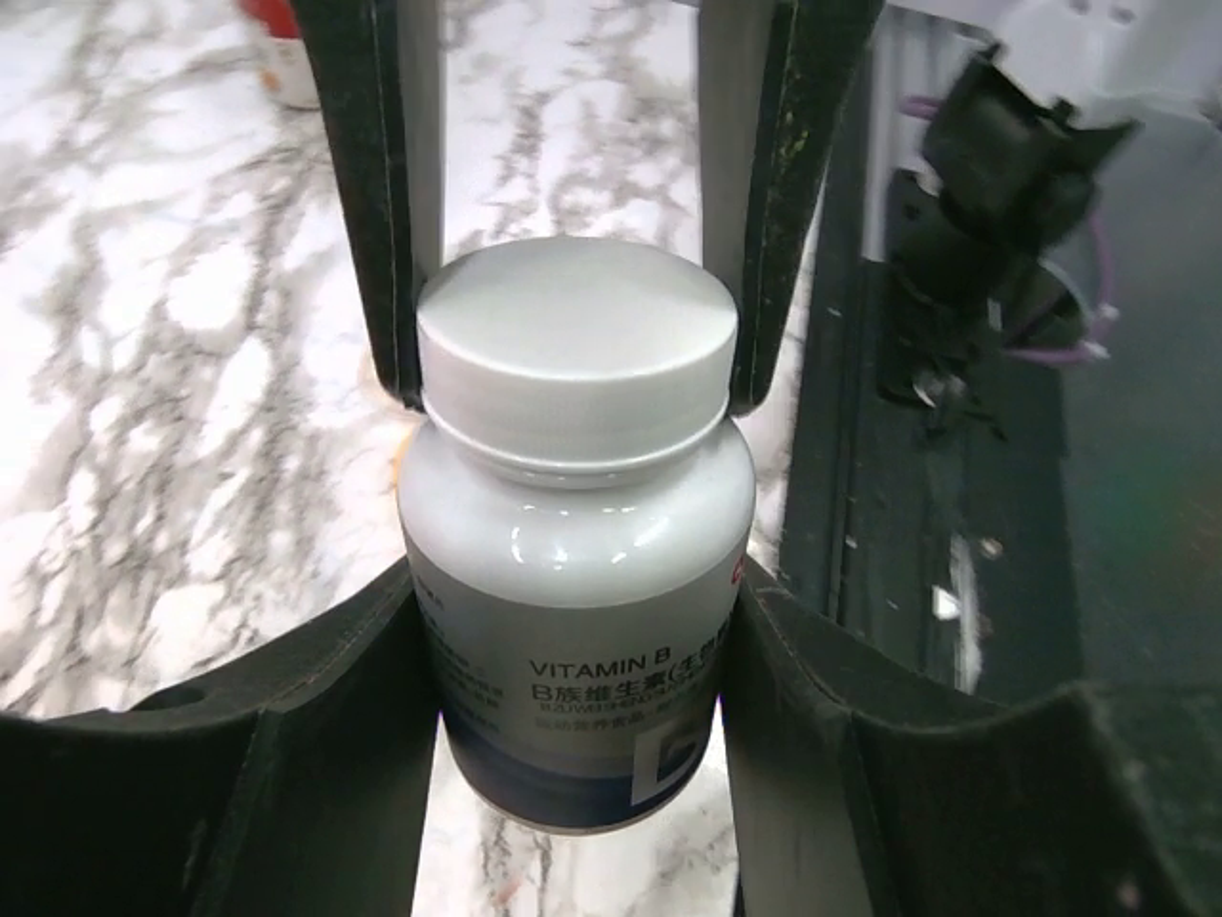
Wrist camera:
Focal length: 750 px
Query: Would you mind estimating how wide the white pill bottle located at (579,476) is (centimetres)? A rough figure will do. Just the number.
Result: 4
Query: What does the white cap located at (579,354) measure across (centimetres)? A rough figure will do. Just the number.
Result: 3
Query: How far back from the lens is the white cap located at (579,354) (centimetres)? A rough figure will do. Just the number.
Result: 8
